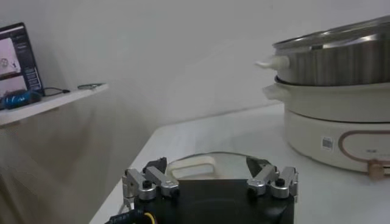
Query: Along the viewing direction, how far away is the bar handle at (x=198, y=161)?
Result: approx. 0.331 metres
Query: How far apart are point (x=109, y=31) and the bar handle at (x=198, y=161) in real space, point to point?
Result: approx. 0.625 metres
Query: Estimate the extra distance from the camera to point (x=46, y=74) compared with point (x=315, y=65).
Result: approx. 0.486 metres
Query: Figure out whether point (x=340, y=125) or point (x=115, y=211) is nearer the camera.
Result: point (x=340, y=125)
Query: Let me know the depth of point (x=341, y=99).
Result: approx. 0.289 metres
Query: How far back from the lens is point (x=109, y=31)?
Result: approx. 0.718 metres
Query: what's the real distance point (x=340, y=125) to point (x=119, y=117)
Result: approx. 0.736 metres
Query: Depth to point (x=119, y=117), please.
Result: approx. 0.810 metres
